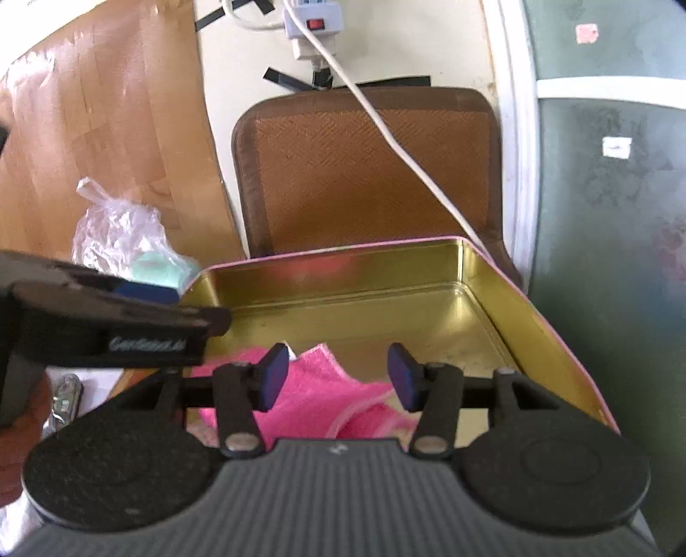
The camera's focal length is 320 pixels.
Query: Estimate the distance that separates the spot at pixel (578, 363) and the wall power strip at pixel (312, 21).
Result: 38.7 centimetres
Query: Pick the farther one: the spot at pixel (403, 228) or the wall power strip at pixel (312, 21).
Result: the spot at pixel (403, 228)
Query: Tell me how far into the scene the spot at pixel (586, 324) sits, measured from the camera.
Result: 27.2 centimetres
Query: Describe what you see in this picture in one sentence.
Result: My open black gripper faces a shiny gold-coloured tin with a pink cloth in it, with another black gripper-like device and part of a hand at the left, and a brown chair back, a white cable and a grey-green door-like panel behind.
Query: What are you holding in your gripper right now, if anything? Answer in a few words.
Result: Nothing; the gripper is empty.
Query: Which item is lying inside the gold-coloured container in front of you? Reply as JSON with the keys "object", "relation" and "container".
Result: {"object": "pink cloth", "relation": "in", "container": "gold-coloured tin"}
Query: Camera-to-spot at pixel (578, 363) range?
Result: 13.8 centimetres
